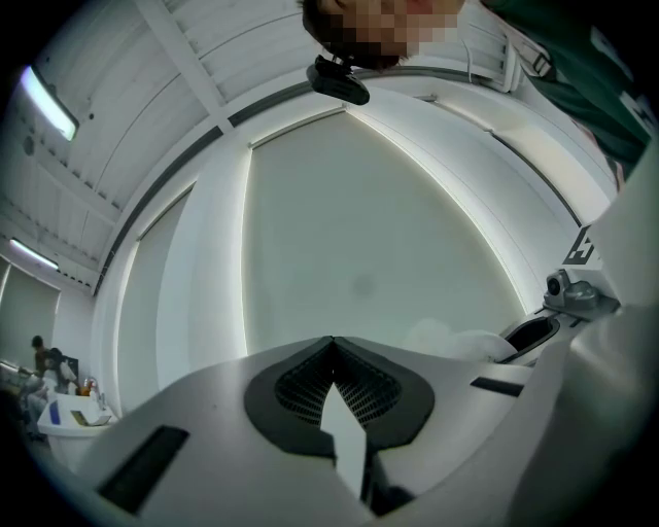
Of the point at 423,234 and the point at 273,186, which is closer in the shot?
the point at 423,234

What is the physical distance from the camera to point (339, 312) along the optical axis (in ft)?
1.18

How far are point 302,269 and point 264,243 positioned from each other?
18.8cm

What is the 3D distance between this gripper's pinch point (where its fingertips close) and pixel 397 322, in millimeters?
263

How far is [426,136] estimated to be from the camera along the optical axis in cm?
39.2

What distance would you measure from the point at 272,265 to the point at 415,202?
19.07 inches

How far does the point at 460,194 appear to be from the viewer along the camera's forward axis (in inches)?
14.53

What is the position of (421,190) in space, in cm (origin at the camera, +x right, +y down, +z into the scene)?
(29.8, -23.7, 43.8)

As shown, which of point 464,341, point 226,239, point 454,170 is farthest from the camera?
point 226,239

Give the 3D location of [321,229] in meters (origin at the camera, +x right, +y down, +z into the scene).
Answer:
(-0.026, -0.106, 0.470)

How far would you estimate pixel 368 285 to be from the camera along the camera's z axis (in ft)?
1.20

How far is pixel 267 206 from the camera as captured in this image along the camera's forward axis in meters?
0.59

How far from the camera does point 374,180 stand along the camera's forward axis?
50.2 centimetres

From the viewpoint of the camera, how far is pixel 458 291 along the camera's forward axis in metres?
0.30

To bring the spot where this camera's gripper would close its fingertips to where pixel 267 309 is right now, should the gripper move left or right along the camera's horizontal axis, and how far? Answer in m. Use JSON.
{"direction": "left", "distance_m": 0.185}

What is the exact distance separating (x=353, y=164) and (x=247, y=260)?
55.4 centimetres

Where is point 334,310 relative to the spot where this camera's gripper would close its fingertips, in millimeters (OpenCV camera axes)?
(1, 60, 254)

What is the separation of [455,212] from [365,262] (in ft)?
1.07

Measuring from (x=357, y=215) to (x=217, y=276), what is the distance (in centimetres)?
45.4

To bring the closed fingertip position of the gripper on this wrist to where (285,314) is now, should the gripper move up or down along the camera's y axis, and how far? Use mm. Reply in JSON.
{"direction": "down", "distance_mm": 82}

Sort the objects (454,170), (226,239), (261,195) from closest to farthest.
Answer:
(454,170), (226,239), (261,195)

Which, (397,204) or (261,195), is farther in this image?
(261,195)

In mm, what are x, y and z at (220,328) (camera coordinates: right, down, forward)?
(-284, 171, 338)

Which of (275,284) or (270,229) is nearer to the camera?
(275,284)

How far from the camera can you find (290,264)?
0.45 metres

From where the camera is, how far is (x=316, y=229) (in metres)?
0.47

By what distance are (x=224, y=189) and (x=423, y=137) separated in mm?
803
